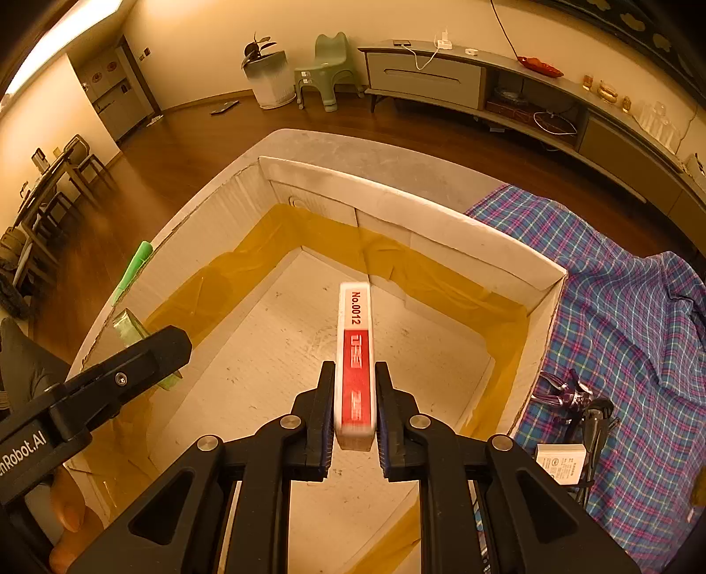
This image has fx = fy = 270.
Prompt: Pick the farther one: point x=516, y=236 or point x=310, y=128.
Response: point x=310, y=128

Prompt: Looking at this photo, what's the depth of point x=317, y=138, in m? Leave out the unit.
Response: 0.418

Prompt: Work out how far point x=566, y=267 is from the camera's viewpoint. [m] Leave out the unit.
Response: 0.197

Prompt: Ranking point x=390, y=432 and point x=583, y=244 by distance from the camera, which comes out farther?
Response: point x=583, y=244

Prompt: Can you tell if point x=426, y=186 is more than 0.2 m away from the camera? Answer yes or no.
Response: yes

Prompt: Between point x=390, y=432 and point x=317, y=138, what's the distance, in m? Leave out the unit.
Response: 0.478

